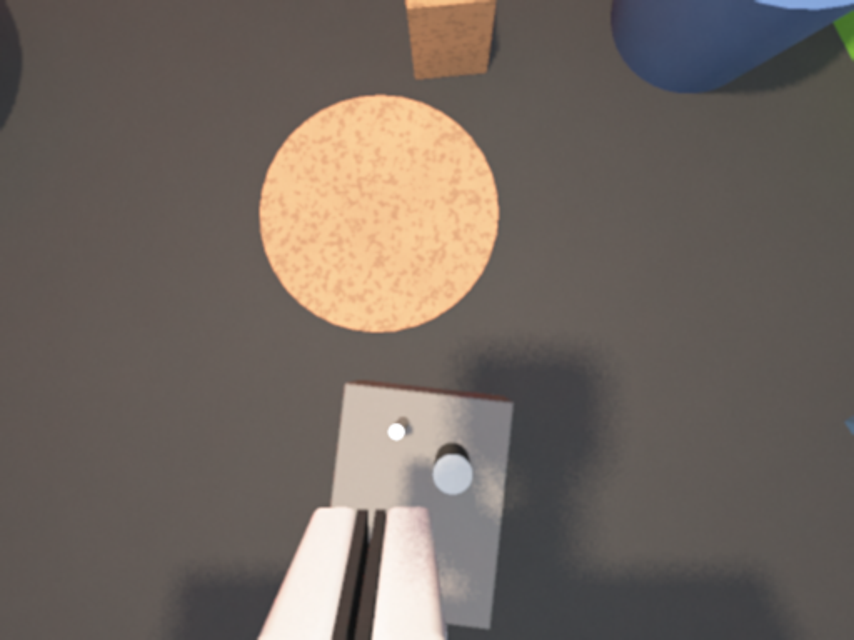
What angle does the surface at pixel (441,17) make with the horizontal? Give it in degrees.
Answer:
90
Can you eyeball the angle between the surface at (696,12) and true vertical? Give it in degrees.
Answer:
8
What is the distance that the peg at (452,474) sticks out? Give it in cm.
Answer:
3
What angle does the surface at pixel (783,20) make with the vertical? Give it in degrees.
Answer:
8
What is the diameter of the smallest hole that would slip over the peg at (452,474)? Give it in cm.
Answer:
1
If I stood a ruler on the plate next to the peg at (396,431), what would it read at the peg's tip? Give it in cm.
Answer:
3
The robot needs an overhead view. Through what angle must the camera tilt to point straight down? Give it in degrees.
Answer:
4
